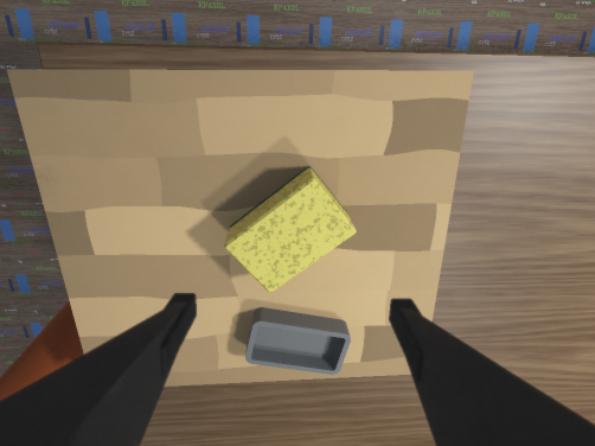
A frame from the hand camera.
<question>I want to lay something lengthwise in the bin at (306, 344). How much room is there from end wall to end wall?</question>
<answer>9.3 centimeters</answer>
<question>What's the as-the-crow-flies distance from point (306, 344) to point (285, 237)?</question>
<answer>15.5 centimeters</answer>
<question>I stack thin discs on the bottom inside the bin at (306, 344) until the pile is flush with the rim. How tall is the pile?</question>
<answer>1.6 centimeters</answer>
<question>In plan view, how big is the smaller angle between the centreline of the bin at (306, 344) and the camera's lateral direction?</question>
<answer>13°</answer>
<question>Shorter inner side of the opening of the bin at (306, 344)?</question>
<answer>4.5 centimeters</answer>
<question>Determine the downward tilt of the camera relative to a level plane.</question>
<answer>65°</answer>
